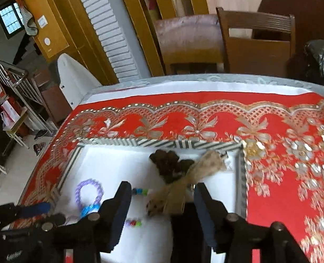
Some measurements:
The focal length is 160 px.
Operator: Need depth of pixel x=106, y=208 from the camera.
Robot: About 8 cm.
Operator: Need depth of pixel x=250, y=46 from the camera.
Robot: About 59 cm.
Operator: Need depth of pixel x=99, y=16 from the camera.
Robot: About 76 cm.
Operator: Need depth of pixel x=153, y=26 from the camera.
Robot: About 81 cm.
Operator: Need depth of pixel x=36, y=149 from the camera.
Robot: About 181 cm.
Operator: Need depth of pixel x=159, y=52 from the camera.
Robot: About 92 cm.
